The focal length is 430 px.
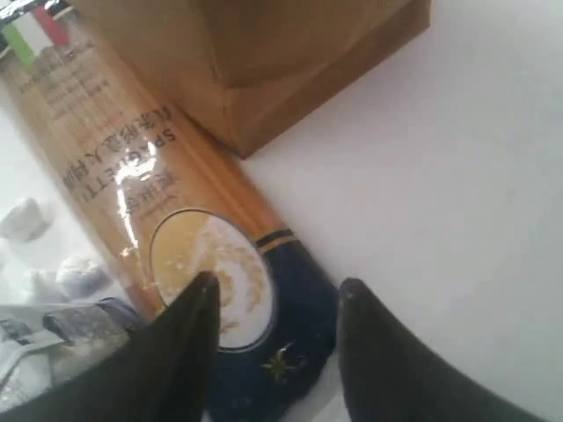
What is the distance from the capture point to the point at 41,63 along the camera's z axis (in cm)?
25.4

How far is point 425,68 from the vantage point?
0.255m

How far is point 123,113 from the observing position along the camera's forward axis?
0.782 ft

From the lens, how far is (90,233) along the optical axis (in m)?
0.249

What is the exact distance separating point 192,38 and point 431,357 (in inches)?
5.21

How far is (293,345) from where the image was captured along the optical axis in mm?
199

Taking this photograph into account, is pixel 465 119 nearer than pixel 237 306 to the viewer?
No

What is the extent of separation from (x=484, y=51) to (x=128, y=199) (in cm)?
21.6

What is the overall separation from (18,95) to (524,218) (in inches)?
11.49

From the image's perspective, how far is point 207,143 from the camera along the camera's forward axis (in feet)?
0.787

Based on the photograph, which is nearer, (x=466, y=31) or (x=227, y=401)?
(x=227, y=401)

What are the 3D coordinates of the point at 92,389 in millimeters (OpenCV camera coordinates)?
(-28, 29, 64)

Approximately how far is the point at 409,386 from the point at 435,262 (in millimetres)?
167

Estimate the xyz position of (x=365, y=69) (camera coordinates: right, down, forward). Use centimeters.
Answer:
(4.9, -7.1, 25.3)

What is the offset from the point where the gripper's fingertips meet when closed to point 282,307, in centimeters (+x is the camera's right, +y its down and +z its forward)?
(0.2, 2.2, 8.3)

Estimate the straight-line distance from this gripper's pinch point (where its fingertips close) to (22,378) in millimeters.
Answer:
91

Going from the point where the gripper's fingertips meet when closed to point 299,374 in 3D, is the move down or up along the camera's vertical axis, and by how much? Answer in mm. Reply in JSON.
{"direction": "down", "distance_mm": 51}

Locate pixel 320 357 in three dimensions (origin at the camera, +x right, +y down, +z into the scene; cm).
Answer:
(1.8, 7.6, 20.0)

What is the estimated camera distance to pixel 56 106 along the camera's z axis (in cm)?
24.7

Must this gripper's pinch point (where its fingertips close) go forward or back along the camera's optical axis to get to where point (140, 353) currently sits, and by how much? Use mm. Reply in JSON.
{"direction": "back", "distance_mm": 44}

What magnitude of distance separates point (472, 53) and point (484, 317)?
0.149m

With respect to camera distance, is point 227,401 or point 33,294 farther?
point 33,294

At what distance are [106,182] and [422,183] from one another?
16.9cm

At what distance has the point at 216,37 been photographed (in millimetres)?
154

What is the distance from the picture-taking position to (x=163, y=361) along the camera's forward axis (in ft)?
0.244
